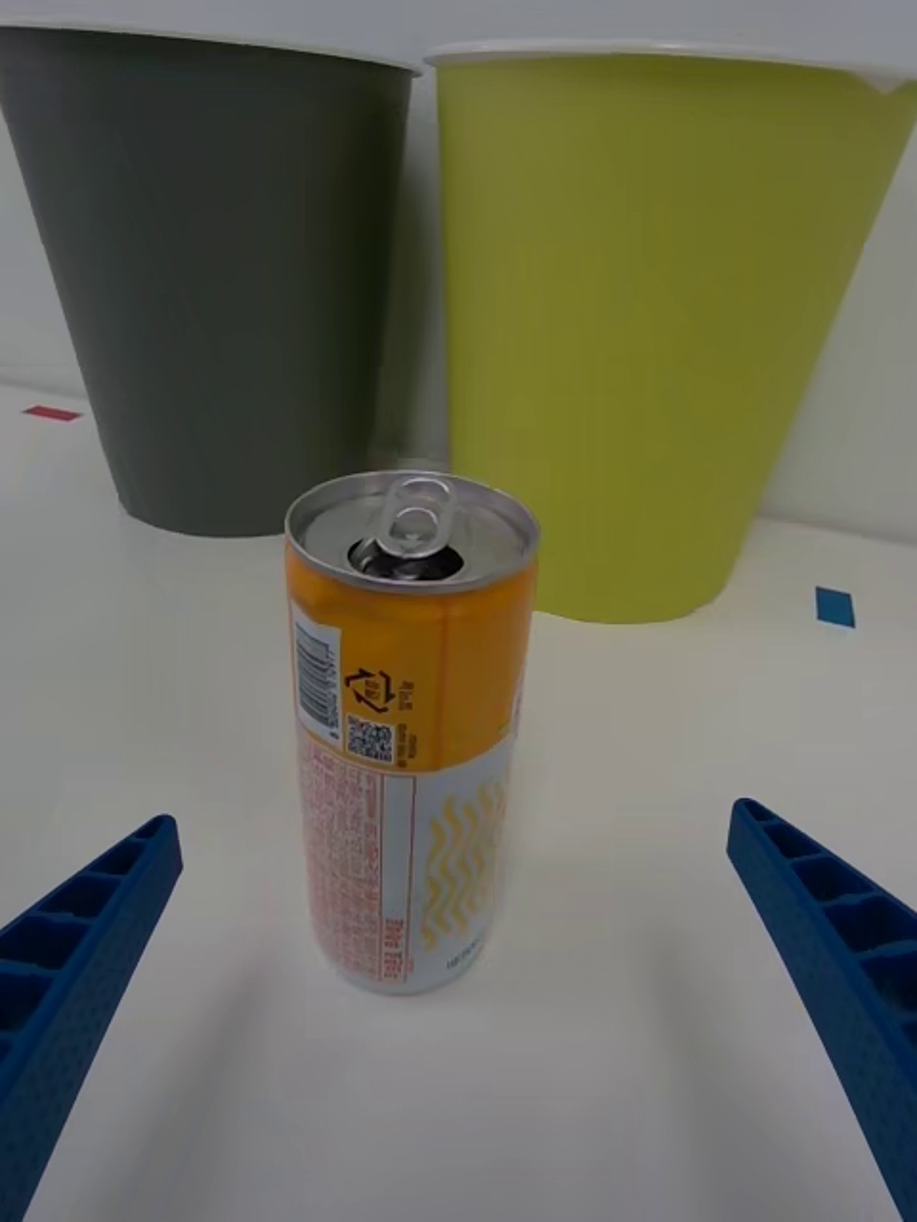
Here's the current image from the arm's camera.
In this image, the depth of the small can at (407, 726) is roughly 14.5 cm.
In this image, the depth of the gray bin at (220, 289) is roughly 34.3 cm.
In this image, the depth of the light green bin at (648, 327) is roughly 28.6 cm.
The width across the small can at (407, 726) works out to 4.7 cm.
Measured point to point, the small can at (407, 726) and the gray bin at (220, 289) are 28.0 cm apart.
